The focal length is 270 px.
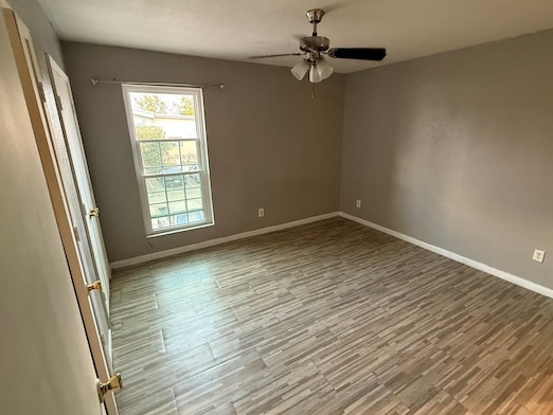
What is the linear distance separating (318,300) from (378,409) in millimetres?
1048

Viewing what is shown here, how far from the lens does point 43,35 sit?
1.78m

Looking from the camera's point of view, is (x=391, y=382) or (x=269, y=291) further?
(x=269, y=291)

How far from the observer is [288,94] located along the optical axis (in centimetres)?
383

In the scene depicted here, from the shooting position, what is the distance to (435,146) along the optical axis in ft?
10.6

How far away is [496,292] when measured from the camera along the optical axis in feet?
8.54

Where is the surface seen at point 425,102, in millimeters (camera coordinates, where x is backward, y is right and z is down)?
(-3235, 1823, -1287)

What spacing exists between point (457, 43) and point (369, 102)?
137 cm

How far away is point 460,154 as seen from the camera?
3.01 m

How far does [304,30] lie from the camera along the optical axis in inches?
87.7

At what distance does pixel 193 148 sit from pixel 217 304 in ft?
6.26

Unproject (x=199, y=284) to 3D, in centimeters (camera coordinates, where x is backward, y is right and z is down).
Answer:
(-289, -80, 81)

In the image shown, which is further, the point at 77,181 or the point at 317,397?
the point at 77,181

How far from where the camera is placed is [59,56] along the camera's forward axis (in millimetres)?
2329

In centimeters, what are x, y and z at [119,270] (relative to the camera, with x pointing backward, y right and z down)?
(-320, -180, 72)

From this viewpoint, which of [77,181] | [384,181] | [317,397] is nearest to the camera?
[317,397]

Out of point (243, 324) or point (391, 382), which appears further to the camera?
point (243, 324)

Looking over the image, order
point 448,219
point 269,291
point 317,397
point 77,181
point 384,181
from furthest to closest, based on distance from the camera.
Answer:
point 384,181 > point 448,219 > point 269,291 > point 77,181 > point 317,397

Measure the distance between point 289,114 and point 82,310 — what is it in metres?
3.44

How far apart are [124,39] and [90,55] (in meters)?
0.43

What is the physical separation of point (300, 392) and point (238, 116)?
304 centimetres

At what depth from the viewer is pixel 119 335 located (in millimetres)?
2228

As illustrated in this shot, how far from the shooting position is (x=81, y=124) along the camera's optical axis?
2777 millimetres
